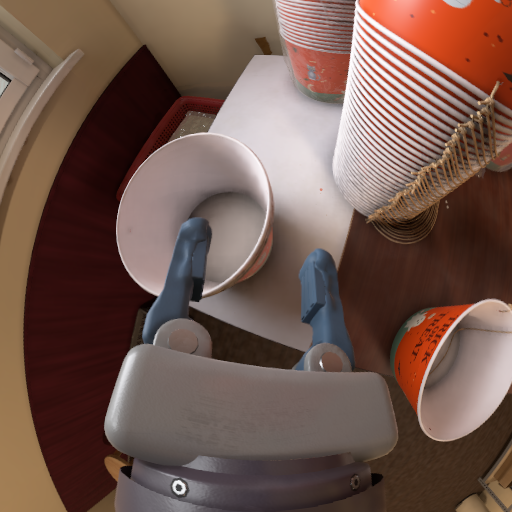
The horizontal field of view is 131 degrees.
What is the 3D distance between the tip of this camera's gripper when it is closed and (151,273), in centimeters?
16.6

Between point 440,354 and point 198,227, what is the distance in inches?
15.78

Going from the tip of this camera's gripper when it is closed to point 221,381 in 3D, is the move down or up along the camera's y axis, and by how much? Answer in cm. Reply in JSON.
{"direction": "down", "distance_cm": 2.9}

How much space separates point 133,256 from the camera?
0.748ft

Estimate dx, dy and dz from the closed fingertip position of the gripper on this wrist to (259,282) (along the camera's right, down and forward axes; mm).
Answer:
(4, 43, 213)

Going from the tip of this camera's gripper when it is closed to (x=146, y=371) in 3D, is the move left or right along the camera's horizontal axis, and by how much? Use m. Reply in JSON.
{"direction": "left", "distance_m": 0.024}

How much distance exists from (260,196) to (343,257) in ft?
0.496

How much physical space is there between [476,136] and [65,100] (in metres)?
0.820

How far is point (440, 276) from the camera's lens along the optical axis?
27.7 cm

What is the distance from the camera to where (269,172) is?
1.168 feet

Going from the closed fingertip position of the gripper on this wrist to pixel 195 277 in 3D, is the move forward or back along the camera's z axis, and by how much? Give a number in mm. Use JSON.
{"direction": "back", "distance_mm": 38}

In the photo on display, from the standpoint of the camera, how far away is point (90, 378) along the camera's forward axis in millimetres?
725

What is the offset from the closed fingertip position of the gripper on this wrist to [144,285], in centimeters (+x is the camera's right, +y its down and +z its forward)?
(-11.2, 3.2, 7.9)

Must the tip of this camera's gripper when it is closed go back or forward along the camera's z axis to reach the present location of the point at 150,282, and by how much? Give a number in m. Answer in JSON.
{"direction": "forward", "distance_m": 0.093}

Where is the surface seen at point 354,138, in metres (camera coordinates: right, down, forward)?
(0.106, -0.126, 0.202)

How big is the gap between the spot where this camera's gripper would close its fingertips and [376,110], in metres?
0.157

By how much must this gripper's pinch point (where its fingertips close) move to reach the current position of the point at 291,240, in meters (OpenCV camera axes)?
(0.052, -0.021, 0.212)

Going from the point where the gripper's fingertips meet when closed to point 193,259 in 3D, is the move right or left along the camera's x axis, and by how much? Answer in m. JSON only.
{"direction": "left", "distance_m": 0.028}

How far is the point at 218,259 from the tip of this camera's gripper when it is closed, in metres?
0.212

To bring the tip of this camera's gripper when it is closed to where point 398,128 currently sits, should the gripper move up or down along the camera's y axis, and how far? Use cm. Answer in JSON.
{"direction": "up", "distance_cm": 10.0}
